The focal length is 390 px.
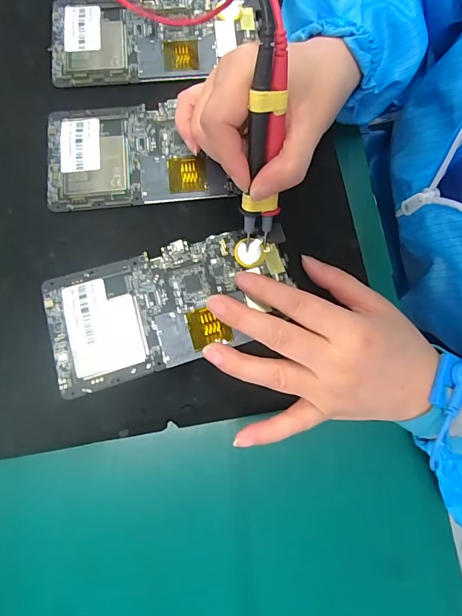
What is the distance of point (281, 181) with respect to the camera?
0.676 ft

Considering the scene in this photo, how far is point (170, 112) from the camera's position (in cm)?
26.0

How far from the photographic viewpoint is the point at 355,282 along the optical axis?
0.256 meters

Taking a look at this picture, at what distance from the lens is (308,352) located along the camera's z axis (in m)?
0.231

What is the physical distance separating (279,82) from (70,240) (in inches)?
6.52

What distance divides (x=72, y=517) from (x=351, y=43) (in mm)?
629

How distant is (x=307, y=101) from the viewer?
19.8 centimetres

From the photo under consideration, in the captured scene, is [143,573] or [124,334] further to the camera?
[143,573]

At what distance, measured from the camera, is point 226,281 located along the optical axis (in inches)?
10.12

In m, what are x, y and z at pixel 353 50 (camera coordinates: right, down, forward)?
(0.074, -0.156, 0.208)

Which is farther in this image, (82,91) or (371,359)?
(82,91)

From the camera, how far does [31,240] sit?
0.839 feet

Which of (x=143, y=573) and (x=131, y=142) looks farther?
(x=143, y=573)

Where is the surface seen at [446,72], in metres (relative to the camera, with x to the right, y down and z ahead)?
(0.147, -0.161, 0.232)

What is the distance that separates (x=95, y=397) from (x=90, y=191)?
129 mm

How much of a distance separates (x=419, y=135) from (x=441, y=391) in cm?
17.8

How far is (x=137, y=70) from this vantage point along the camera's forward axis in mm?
259

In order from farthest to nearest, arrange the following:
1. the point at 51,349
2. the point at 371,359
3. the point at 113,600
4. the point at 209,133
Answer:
the point at 113,600 → the point at 51,349 → the point at 371,359 → the point at 209,133

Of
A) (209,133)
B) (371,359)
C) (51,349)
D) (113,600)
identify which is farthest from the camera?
(113,600)

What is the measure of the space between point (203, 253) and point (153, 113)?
0.108 metres

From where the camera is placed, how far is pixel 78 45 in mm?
259

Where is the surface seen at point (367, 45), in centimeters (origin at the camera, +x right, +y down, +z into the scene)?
(8.2, -15.9, 20.6)

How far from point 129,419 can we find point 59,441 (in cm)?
4.0
